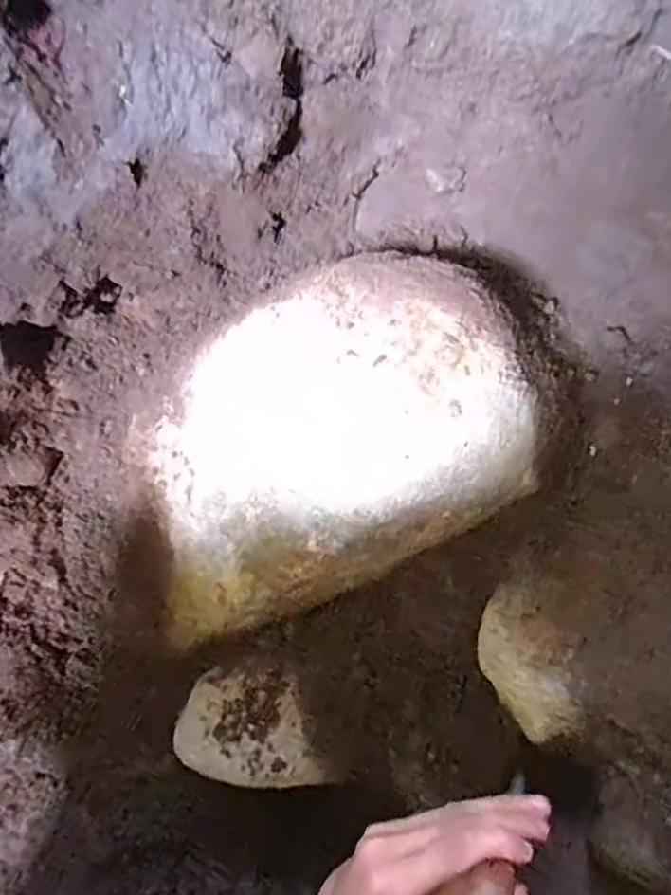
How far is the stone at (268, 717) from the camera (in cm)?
50.0
